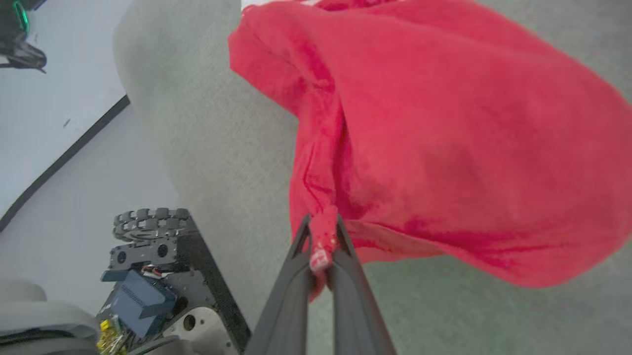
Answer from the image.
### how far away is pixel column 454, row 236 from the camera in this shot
Around 162 millimetres.

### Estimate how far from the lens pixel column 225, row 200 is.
Its depth is about 243 millimetres.

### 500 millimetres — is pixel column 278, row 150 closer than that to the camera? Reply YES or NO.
YES

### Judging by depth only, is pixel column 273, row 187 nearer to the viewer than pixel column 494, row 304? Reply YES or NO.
NO

